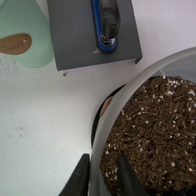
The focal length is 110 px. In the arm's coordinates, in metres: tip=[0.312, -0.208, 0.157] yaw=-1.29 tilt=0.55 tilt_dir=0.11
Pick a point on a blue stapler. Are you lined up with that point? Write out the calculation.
Blue stapler: pixel (106, 25)
Going straight down, the gripper lands at: (97, 125)
Error right in the image ~ 0.011 m
Error up in the image ~ 0.157 m
Image right, in the arm's axes = (cos(yaw), sin(yaw)) = (cos(-1.29), sin(-1.29)) = (0.277, -0.961)
Image up, in the arm's axes = (-sin(yaw), cos(yaw)) = (0.961, 0.277)
Move = error right * image right + error up * image up = 0.011 * (0.277, -0.961) + 0.157 * (0.961, 0.277) = (0.154, 0.033) m
Target = tip + move = (0.312, -0.208) + (0.154, 0.033) = (0.466, -0.175) m
Distance to move = sqrt(0.154**2 + 0.033**2) = 0.157 m
Lined up (within 0.02 m)? 0.157 >= 0.02, so no
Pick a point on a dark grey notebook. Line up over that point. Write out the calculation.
Dark grey notebook: pixel (71, 33)
Going straight down, the gripper lands at: (97, 125)
Error right in the image ~ -0.052 m
Error up in the image ~ 0.176 m
Image right, in the arm's axes = (cos(yaw), sin(yaw)) = (cos(-1.29), sin(-1.29)) = (0.277, -0.961)
Image up, in the arm's axes = (-sin(yaw), cos(yaw)) = (0.961, 0.277)
Move = error right * image right + error up * image up = -0.052 * (0.277, -0.961) + 0.176 * (0.961, 0.277) = (0.155, 0.099) m
Target = tip + move = (0.312, -0.208) + (0.155, 0.099) = (0.467, -0.109) m
Distance to move = sqrt(0.155**2 + 0.099**2) = 0.184 m
Lined up before moving (within 0.02 m)? 0.184 >= 0.02, so no
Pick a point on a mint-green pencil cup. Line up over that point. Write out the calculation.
Mint-green pencil cup: pixel (0, 33)
Going straight down, the gripper lands at: (97, 125)
Error right in the image ~ -0.128 m
Error up in the image ~ 0.130 m
Image right, in the arm's axes = (cos(yaw), sin(yaw)) = (cos(-1.29), sin(-1.29)) = (0.277, -0.961)
Image up, in the arm's axes = (-sin(yaw), cos(yaw)) = (0.961, 0.277)
Move = error right * image right + error up * image up = -0.128 * (0.277, -0.961) + 0.130 * (0.961, 0.277) = (0.089, 0.159) m
Target = tip + move = (0.312, -0.208) + (0.089, 0.159) = (0.401, -0.049) m
Distance to move = sqrt(0.089**2 + 0.159**2) = 0.182 m
Lined up before moving (within 0.02 m)? 0.182 >= 0.02, so no
